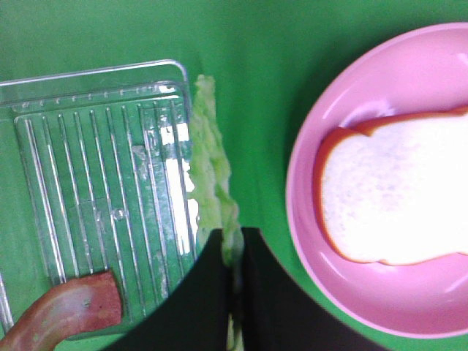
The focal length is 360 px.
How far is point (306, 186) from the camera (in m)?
0.251
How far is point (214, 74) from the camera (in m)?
0.250
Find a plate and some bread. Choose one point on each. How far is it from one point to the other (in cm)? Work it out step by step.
Plate: at (414, 72), depth ≈ 24.4 cm
Bread: at (390, 175), depth ≈ 23.8 cm
Difference across the image ≈ 7.1 cm
Depth difference = 24.4 − 23.8 = 0.6 cm
Distance = √(difference across the image² + depth difference²) = √(7.1² + 0.6²) = 7.1 cm
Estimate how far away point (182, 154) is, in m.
0.258
